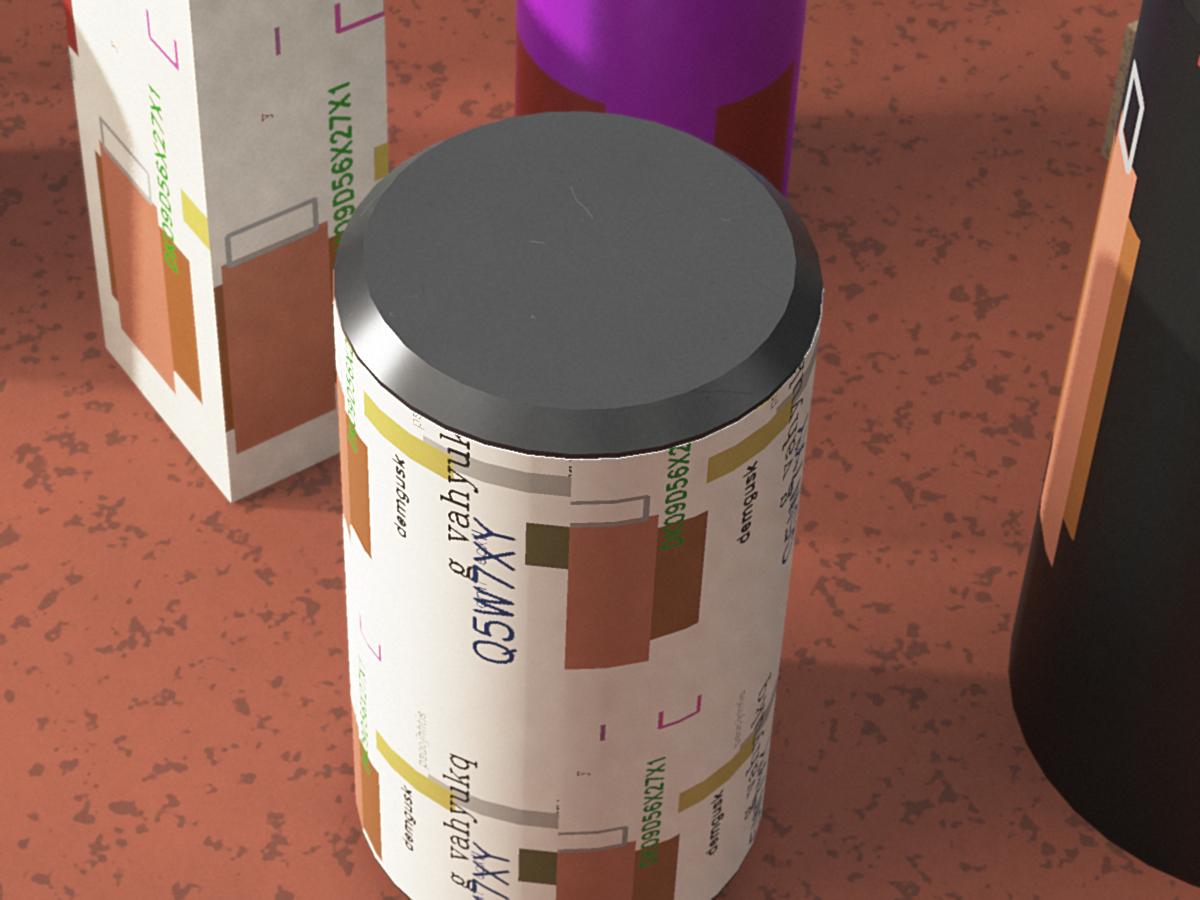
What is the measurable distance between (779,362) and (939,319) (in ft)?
0.600

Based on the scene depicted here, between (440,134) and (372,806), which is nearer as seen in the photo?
(372,806)

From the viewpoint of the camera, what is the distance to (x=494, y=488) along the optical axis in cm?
39.2

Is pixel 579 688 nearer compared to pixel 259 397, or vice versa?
pixel 579 688

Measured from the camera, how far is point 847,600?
20.63 inches

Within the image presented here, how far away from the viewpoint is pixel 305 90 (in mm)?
478

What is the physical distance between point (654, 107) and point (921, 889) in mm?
149

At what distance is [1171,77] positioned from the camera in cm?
39.9

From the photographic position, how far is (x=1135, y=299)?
42.5cm

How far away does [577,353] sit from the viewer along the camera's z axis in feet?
1.283

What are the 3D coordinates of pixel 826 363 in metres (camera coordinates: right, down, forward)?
(0.042, -0.016, 0.563)

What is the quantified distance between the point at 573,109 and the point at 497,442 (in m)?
0.171

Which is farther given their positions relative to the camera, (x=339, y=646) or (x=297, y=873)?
(x=339, y=646)

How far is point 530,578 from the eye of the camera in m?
0.403

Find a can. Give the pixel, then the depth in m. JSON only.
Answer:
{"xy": [569, 505], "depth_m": 0.391}

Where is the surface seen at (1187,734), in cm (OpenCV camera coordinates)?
(9.0, 4.4, 46.2)

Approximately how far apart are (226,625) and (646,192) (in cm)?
14.1

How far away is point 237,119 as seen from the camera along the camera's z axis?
1.554 ft
